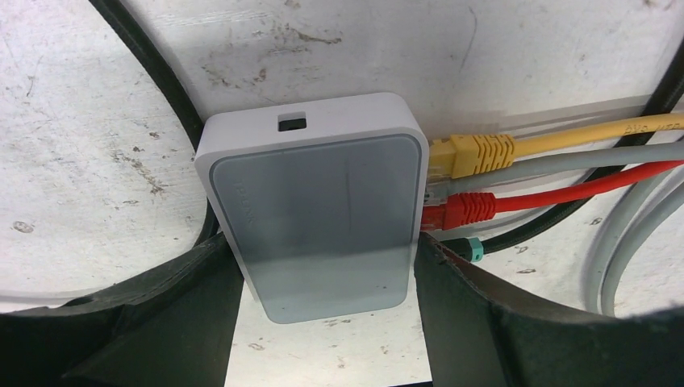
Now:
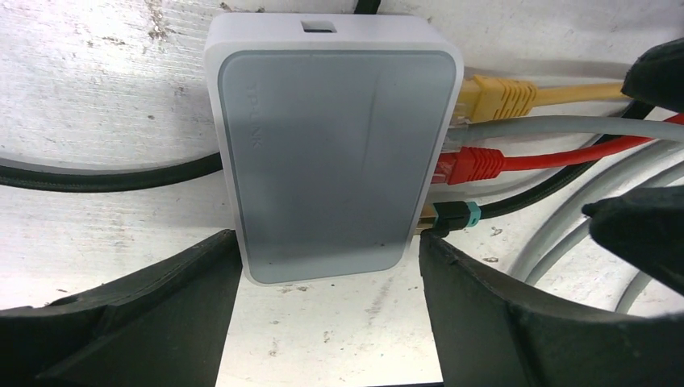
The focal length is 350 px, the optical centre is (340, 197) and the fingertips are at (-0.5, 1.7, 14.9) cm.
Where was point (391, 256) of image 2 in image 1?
[398, 295]
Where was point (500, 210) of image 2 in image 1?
[503, 244]
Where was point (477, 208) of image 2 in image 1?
[480, 244]
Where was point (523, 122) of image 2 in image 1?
[509, 169]
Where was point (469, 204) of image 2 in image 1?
[471, 241]
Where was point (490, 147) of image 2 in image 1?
[482, 190]
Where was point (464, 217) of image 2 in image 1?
[465, 254]
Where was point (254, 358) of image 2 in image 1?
[327, 371]
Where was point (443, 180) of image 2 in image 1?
[435, 227]
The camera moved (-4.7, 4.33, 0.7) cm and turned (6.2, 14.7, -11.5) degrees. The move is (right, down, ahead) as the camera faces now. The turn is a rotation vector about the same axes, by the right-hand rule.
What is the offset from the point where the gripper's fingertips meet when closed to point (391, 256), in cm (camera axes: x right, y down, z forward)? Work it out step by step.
Match in image 1: (398, 295)
Lens distortion: small
With the camera's turn undone = (398, 295) rotated by (-6.2, -14.7, 11.5) degrees = (283, 338)
Disparity in x = 283 - 391 = -108 px
Pixels from centre = 283 - 340 = -57 px
Depth = (focal length · move right - pixels from centre · move ahead) / disparity = (350 · (-4.7) - (-57) · 0.7) / (-108) = (-1645 - (-39.9)) / (-108) = -1605.1 / (-108) = 14.9 cm
Right of the camera = (x - centre x) · depth / focal length = (391 - 340) · 14.9 / 350 = 2.2 cm
Down from the camera = (y - centre y) · depth / focal length = (256 - 197) · 14.9 / 350 = 2.5 cm
Offset = (right, down, depth) - fingertips = (2.2, 2.5, 14.9) - (-0.5, 1.7, 14.9) = (2.7, 0.8, 0.0) cm
Between the fingers? maybe
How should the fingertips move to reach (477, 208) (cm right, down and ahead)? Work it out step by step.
Match in image 1: (480, 244)
Lens distortion: small
With the camera's turn undone = (480, 244) rotated by (-6.2, -14.7, 11.5) degrees = (371, 296)
Disparity in x = 371 - 477 = -106 px
Pixels from centre = 371 - 340 = 31 px
Depth = (focal length · move right - pixels from centre · move ahead) / disparity = (350 · (-4.7) - 31 · 0.7) / (-106) = (-1645 - 21.7) / (-106) = -1666.7 / (-106) = 15.7 cm
Right of the camera = (x - centre x) · depth / focal length = (477 - 340) · 15.7 / 350 = 6.1 cm
Down from the camera = (y - centre y) · depth / focal length = (208 - 197) · 15.7 / 350 = 0.5 cm
Offset = (right, down, depth) - fingertips = (6.1, 0.5, 15.7) - (-0.5, 1.7, 14.9) = (6.6, -1.2, 0.8) cm
Between the fingers? no
